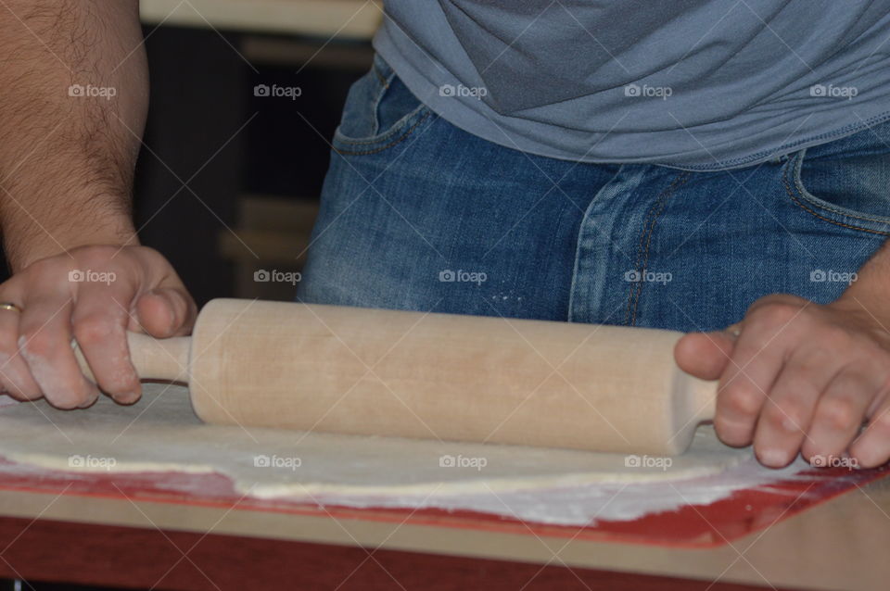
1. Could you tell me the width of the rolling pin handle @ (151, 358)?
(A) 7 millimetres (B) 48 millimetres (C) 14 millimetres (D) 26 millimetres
D
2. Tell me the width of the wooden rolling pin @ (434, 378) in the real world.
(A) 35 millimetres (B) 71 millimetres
B
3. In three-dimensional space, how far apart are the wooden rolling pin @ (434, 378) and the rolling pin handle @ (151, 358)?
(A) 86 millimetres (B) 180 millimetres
B
